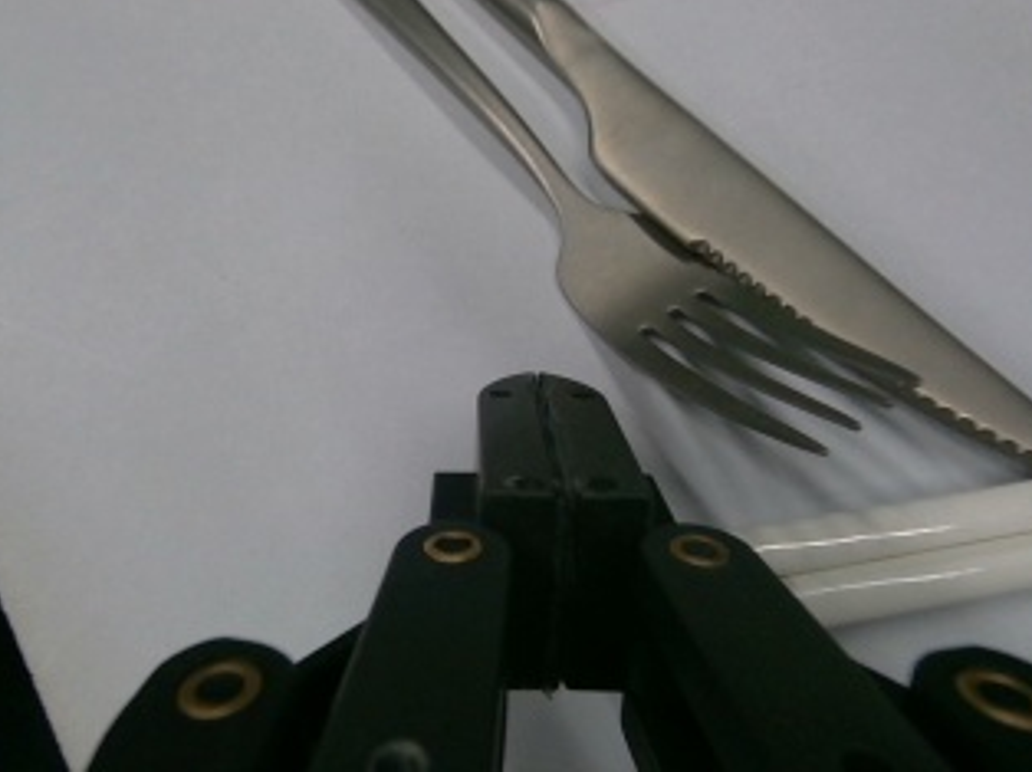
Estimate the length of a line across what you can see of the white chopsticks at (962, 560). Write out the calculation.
Actual size: about 1.4 cm
Endpoints: (951, 497), (969, 598)
Apparent size = sqrt((969 - 951)^2 + (598 - 497)^2) = 103 px
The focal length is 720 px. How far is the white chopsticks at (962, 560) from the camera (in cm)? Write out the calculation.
Distance = focal length * actual size / apparent size = 720 * 1.4 / 103 = 9.8 cm
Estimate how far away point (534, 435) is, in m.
0.08
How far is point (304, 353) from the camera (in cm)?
12.7
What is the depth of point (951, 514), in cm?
10.4
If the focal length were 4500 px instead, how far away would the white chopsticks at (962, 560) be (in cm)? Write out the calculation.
Distance = focal length * actual size / apparent size = 4500 * 1.4 / 103 = 61.2 cm
